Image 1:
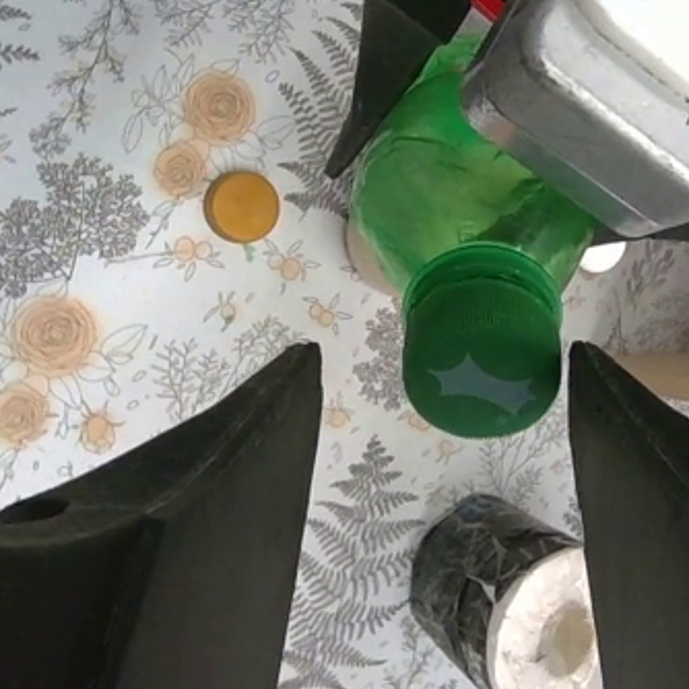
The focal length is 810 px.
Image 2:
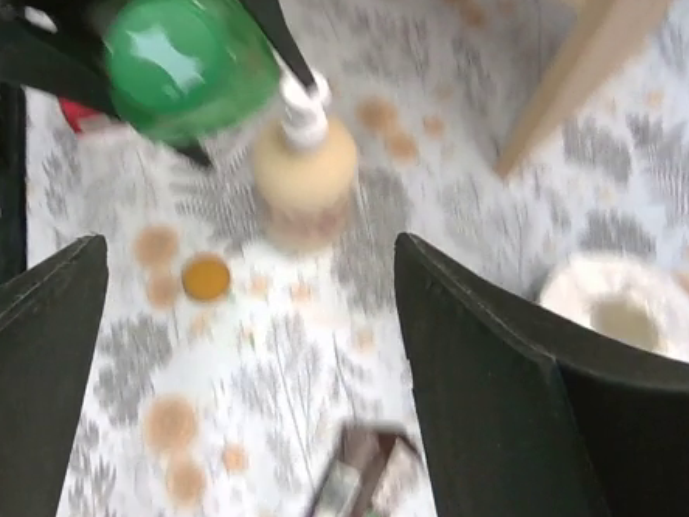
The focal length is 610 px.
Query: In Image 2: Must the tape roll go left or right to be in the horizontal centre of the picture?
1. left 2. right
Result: 1
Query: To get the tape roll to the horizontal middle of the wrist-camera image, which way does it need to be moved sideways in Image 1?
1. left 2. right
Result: 1
